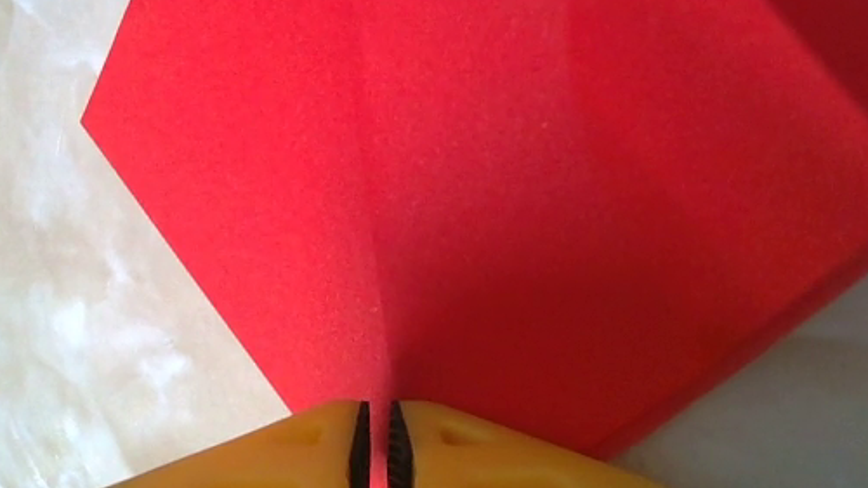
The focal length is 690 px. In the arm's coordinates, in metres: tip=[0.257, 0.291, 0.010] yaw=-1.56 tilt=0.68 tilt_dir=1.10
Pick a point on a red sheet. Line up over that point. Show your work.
Red sheet: at (516, 89)
Where the gripper would land: (397, 425)
Offset right in the image ≈ 0.017 m
Offset up in the image ≈ 0.047 m
Image right, in the arm's axes = (cos(yaw), sin(yaw)) = (cos(-1.56), sin(-1.56)) = (0.011, -1.000)
Image up, in the arm's axes = (-sin(yaw), cos(yaw)) = (1.000, 0.011)
Move = offset right × image right + offset up × image up = 0.017 × (0.011, -1.000) + 0.047 × (1.000, 0.011) = (0.047, -0.016) m
Target = tip + move = (0.257, 0.291) + (0.047, -0.016) = (0.304, 0.275) m
Length of the move = √(0.047² + (-0.016)²) = 0.050 m
Lined up to begin with (within 0.02 m)? 0.050 ≥ 0.02, so no
